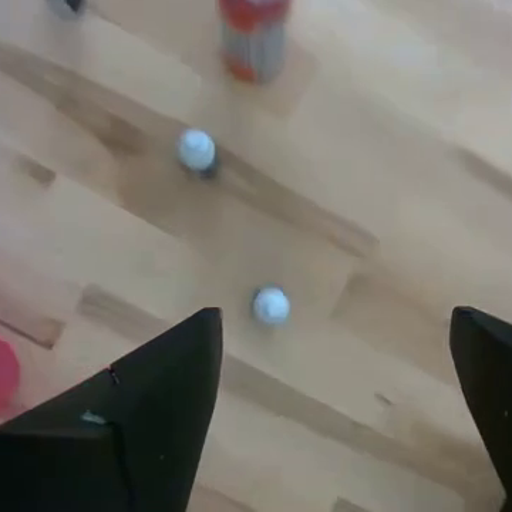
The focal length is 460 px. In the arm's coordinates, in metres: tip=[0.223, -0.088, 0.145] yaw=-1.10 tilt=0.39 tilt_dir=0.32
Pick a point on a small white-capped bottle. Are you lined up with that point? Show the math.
Small white-capped bottle: at (269, 305)
Spot straight below the gripper: (305, 294)
Offset right in the image ≈ -0.021 m
Offset up in the image ≈ -0.005 m
Image right, in the arm's axes = (cos(yaw), sin(yaw)) = (cos(-1.10), sin(-1.10)) = (0.454, -0.891)
Image up, in the arm's axes = (-sin(yaw), cos(yaw)) = (0.891, 0.454)
Move = offset right × image right + offset up × image up = -0.021 × (0.454, -0.891) + (-0.005) × (0.891, 0.454) = (-0.014, 0.016) m
Target = tip + move = (0.223, -0.088) + (-0.014, 0.016) = (0.209, -0.072) m
Distance to move = √((-0.014)² + 0.016²) = 0.021 m
Lined up (within 0.02 m)? 0.021 ≥ 0.02, so no
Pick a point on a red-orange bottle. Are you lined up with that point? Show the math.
Red-orange bottle: at (255, 40)
Spot straight below the gripper: (305, 294)
Offset right in the image ≈ -0.028 m
Offset up in the image ≈ 0.126 m
Image right, in the arm's axes = (cos(yaw), sin(yaw)) = (cos(-1.10), sin(-1.10)) = (0.454, -0.891)
Image up, in the arm's axes = (-sin(yaw), cos(yaw)) = (0.891, 0.454)
Move = offset right × image right + offset up × image up = -0.028 × (0.454, -0.891) + 0.126 × (0.891, 0.454) = (0.100, 0.082) m
Target = tip + move = (0.223, -0.088) + (0.100, 0.082) = (0.323, -0.006) m
Distance to move = √(0.100² + 0.082²) = 0.129 m
Lined up (within 0.02 m)? 0.129 ≥ 0.02, so no
